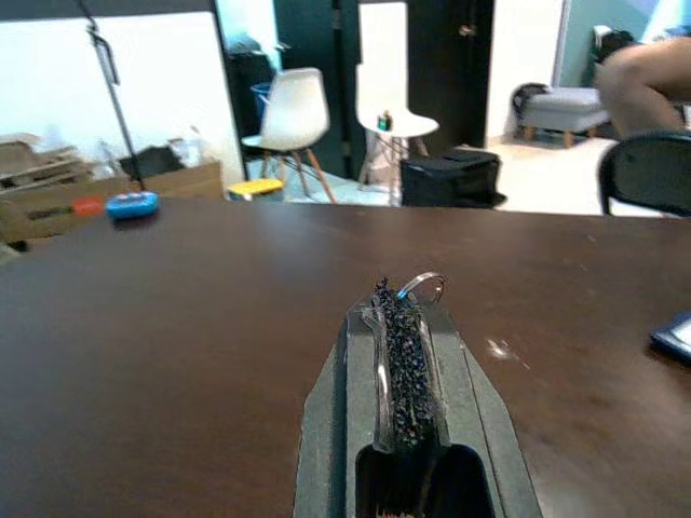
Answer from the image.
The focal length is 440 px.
Estimate how far from the lens the point at (425, 355) is. around 8.0 cm
How much is the distance from the point at (660, 70) to the point at (234, 405)? around 116.1 cm
Please give distance of the point at (563, 432) from the point at (160, 450). around 23.4 cm
How far away does the point at (160, 450) sit from the point where this was shot? around 25.9 cm
